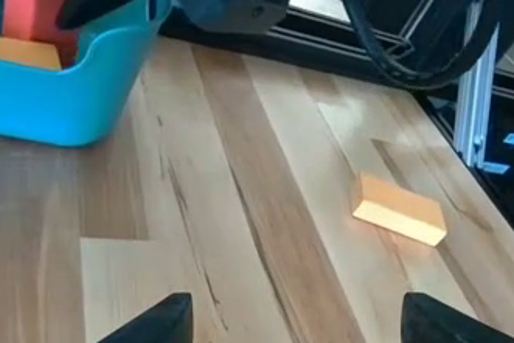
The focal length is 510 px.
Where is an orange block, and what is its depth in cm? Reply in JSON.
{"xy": [399, 210], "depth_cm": 31.4}
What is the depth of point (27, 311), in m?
0.192
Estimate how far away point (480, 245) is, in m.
0.347
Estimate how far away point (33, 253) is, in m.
0.210
